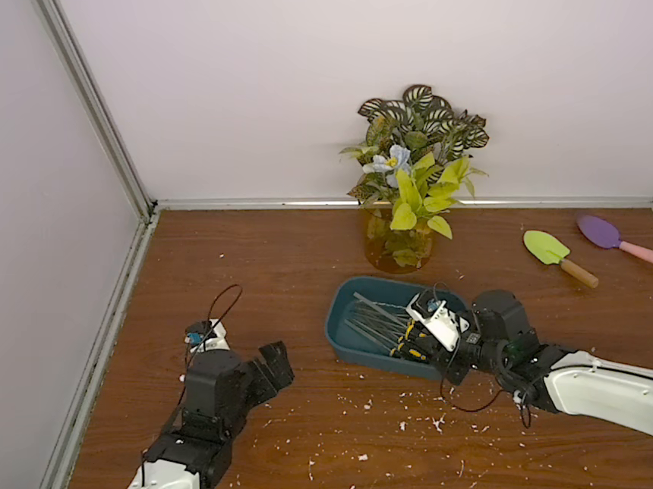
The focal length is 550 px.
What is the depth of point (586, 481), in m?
0.854
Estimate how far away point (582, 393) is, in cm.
61.7
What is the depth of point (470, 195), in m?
1.010
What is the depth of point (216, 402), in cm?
65.3
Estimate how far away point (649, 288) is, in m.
1.105
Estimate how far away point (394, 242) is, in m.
1.098
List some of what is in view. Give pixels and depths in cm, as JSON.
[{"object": "artificial plant bouquet", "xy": [416, 149], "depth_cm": 106.0}, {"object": "purple trowel pink handle", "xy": [595, 229], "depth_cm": 119.0}, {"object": "green trowel wooden handle", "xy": [551, 251], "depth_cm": 115.3}, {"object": "amber glass vase", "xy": [400, 252], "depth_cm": 112.0}]
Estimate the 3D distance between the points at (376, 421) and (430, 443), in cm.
9.5
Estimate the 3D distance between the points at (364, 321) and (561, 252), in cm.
44.6
